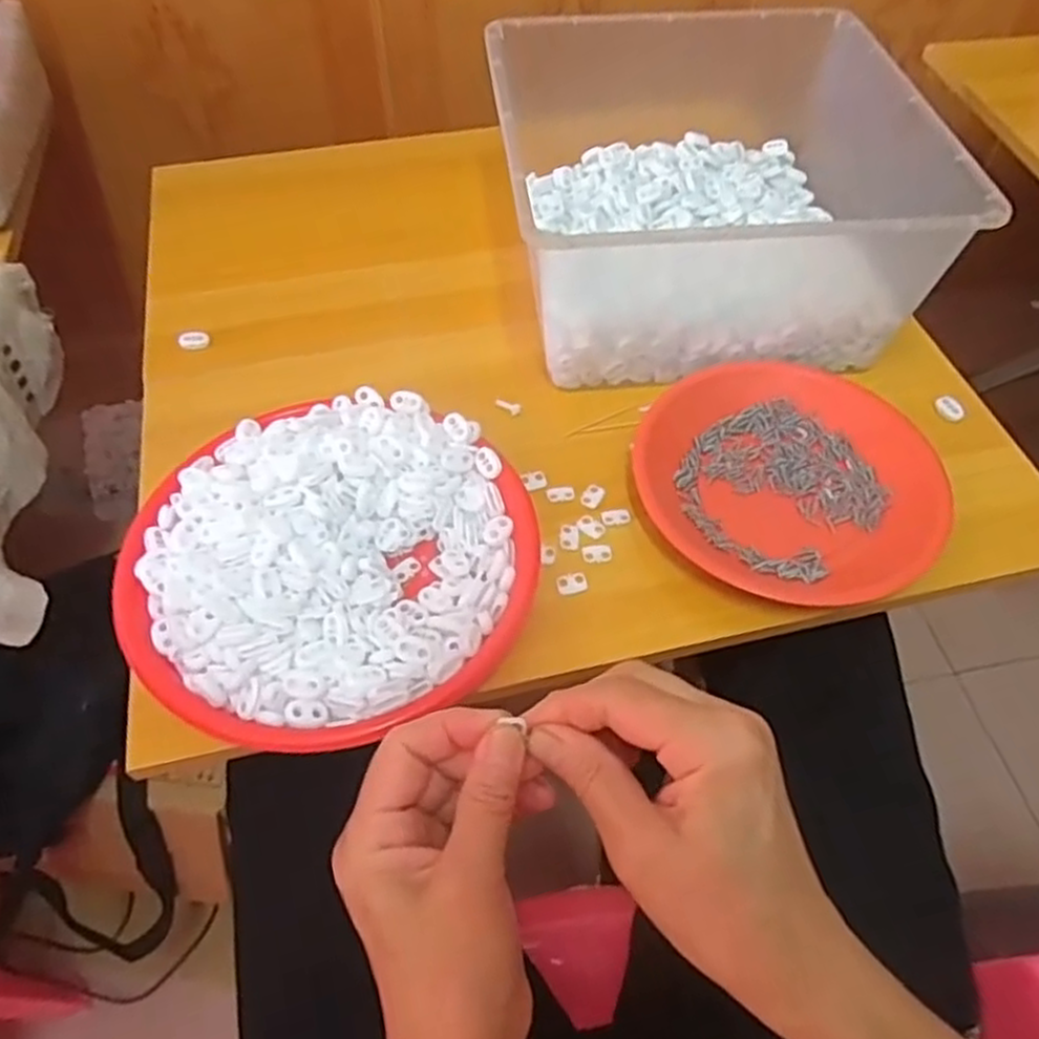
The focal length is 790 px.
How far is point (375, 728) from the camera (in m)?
0.459
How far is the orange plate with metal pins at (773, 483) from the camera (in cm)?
52.8
